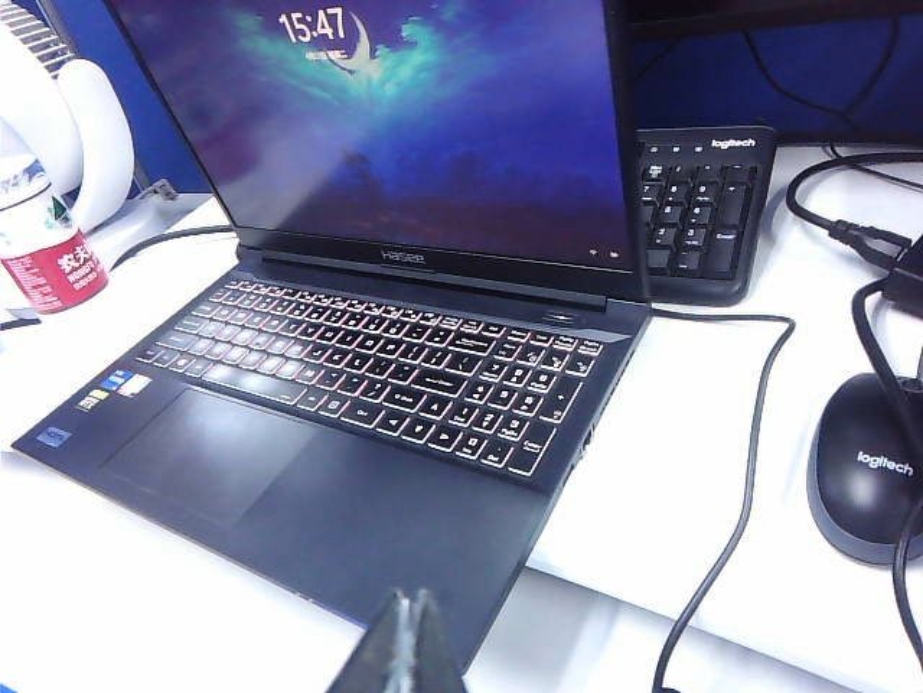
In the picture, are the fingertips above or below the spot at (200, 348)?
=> below
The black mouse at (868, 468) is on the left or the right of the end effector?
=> right
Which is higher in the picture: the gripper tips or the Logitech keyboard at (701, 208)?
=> the Logitech keyboard at (701, 208)
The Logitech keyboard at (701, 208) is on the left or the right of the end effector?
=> right
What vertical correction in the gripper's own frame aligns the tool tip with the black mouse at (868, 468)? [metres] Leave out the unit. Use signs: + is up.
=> -0.102
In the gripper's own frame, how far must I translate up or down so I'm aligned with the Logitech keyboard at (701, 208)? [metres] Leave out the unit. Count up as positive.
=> -0.072
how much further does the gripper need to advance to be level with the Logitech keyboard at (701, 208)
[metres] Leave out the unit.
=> 0.367
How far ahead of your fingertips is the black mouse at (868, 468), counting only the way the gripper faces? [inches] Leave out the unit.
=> 5.7
